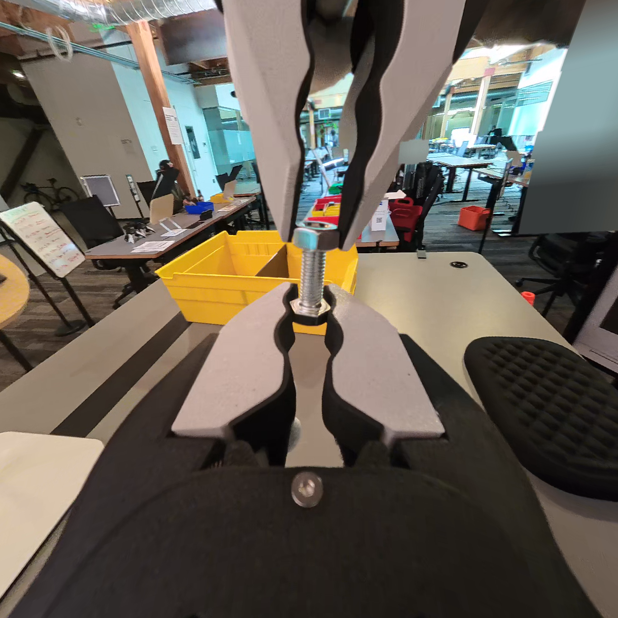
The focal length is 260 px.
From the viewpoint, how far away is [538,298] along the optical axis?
2.338 m

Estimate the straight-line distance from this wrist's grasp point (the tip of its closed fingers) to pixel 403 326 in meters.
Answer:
0.304

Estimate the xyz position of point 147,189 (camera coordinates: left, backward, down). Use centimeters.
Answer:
(210.9, -338.8, -155.8)

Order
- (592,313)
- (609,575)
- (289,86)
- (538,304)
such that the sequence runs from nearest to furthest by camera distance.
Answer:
1. (289,86)
2. (609,575)
3. (592,313)
4. (538,304)

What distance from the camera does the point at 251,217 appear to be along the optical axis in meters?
4.912

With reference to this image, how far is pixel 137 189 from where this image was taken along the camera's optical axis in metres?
3.132

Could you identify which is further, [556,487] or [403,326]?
[403,326]

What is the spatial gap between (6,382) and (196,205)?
246.7 cm

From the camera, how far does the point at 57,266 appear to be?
1250mm

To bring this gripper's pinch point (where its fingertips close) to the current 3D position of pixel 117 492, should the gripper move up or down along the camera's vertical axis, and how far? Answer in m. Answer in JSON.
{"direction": "down", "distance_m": 0.047}

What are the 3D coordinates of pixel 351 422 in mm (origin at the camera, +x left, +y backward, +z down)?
(-11, -67, 29)

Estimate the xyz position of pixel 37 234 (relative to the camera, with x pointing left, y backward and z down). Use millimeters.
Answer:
(1259, -1204, -348)

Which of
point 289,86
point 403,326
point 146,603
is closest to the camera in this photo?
point 146,603

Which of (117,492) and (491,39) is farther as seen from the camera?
(491,39)

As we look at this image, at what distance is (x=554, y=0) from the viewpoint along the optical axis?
178mm

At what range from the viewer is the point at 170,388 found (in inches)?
2.89

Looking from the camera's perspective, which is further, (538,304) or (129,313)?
(538,304)

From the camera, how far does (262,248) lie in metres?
0.558

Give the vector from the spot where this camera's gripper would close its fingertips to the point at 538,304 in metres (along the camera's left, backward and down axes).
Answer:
(-1.983, -2.093, -0.030)

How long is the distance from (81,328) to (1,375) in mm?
633

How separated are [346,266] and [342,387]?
1.558 ft

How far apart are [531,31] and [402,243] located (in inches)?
95.42

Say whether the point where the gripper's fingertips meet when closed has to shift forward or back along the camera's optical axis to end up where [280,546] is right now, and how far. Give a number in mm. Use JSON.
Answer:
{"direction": "back", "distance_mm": 100}

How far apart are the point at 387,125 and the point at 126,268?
8.823 feet

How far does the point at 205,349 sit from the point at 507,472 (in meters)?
0.085

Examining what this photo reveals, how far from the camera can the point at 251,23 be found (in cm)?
6.7

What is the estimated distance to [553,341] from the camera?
1.154 feet
